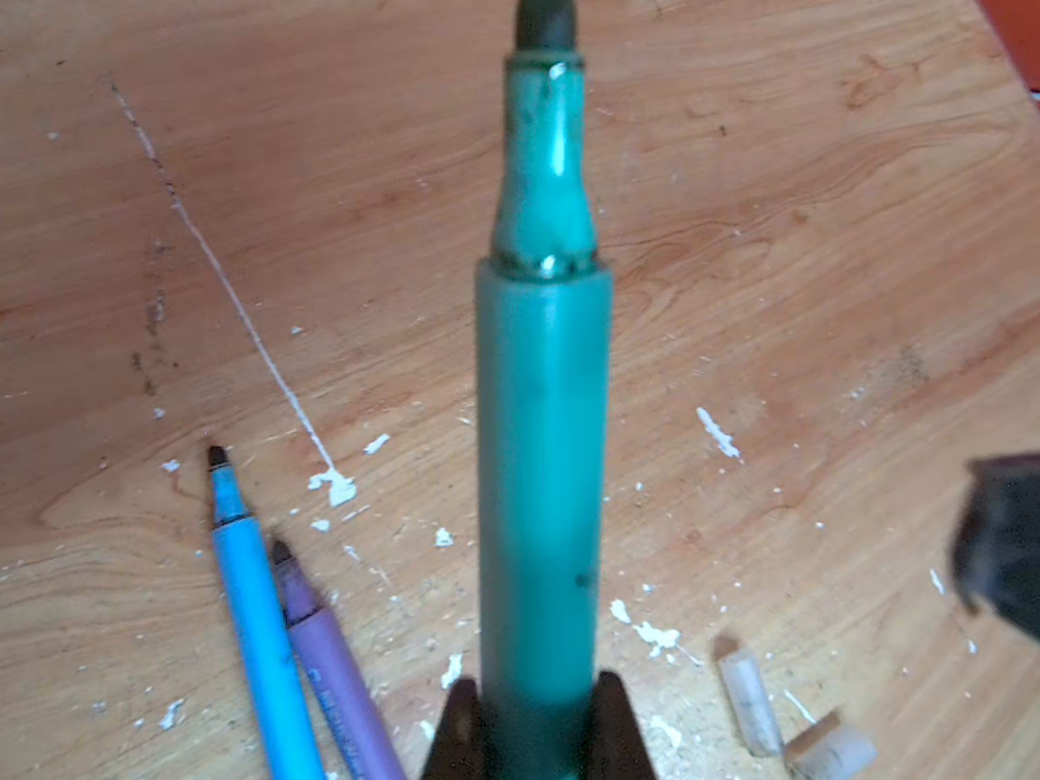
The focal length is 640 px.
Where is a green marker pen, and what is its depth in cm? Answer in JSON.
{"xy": [544, 284], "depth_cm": 6.3}
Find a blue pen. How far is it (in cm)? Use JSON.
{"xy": [283, 718], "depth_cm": 20.9}
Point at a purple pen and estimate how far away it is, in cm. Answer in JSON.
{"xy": [321, 650], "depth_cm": 21.8}
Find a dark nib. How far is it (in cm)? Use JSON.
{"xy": [544, 5], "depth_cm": 6.0}
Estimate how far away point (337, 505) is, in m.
0.24
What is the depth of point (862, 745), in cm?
27.9
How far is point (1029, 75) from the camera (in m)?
0.54
